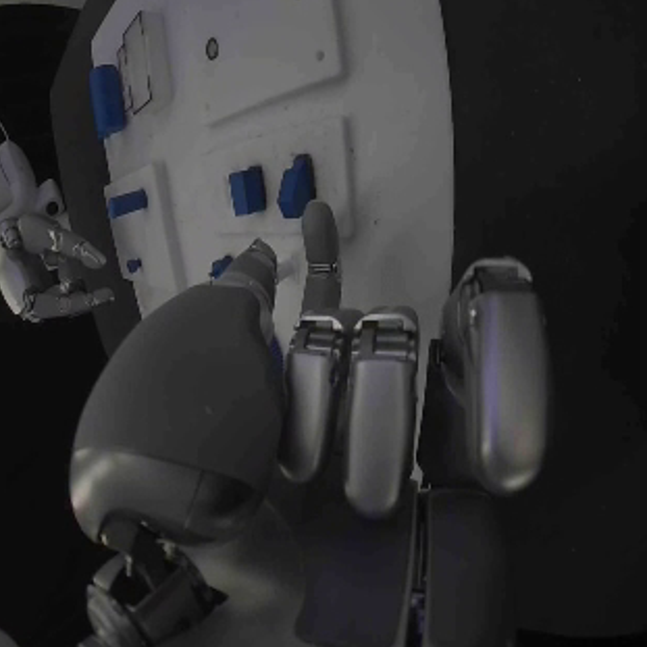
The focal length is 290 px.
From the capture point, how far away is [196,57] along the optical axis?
14.4cm

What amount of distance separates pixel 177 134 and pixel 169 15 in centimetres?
8.4

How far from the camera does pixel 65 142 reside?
1.192 ft

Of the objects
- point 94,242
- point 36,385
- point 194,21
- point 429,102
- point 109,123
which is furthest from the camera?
point 36,385

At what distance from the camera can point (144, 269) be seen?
26.6 cm

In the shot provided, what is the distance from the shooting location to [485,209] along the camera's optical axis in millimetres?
118

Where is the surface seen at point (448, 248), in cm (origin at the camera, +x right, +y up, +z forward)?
(6.1, 2.7, 12.9)

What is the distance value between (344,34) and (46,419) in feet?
5.44

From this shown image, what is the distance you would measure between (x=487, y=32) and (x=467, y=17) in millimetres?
10

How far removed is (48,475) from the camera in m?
0.79

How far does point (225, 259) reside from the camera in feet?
0.66

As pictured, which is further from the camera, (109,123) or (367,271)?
(109,123)

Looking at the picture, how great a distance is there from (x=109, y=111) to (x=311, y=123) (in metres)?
0.24

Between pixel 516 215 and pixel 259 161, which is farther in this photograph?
pixel 259 161

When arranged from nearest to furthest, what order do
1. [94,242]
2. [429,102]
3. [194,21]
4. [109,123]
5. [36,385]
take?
[429,102] < [194,21] < [109,123] < [94,242] < [36,385]

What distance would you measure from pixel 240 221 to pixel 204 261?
0.07m

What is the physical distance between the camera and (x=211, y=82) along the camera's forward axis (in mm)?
147

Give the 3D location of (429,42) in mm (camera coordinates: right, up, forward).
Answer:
(52, 95, 97)

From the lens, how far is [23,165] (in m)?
0.20

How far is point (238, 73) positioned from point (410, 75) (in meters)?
0.10

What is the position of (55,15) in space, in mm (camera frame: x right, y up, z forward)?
(-1411, 1347, 682)

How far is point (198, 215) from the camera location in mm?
209
